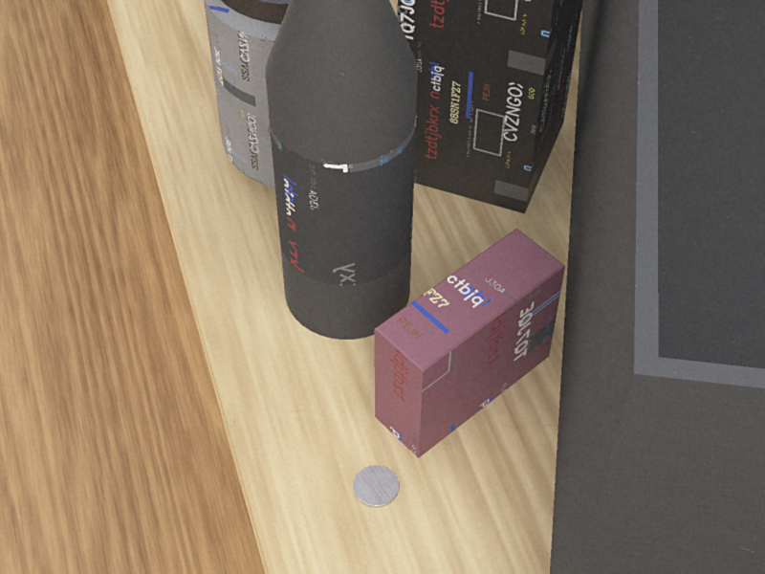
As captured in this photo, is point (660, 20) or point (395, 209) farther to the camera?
point (660, 20)

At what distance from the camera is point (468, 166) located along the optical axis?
0.627 meters

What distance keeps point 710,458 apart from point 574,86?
399 millimetres

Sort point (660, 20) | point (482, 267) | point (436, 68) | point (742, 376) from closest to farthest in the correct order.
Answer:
1. point (742, 376)
2. point (482, 267)
3. point (436, 68)
4. point (660, 20)

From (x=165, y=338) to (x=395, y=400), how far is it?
92.2 cm

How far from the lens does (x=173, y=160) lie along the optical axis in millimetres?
661

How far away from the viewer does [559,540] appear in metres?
0.479

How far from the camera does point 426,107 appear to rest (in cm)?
60.7

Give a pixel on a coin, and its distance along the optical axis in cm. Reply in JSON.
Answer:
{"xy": [376, 486], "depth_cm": 53.6}

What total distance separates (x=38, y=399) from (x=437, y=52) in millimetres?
912

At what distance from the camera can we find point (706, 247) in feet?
2.035

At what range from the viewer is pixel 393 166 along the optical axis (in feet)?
1.676

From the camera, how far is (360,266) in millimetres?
548

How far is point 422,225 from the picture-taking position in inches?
24.91

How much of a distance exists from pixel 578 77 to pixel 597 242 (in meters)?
0.267

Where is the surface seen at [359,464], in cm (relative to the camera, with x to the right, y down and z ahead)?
(-1.0, 7.6, 54.5)

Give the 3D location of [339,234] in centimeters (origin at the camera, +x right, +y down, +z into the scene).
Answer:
(-1.8, -2.2, 53.0)

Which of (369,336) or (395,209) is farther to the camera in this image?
(369,336)
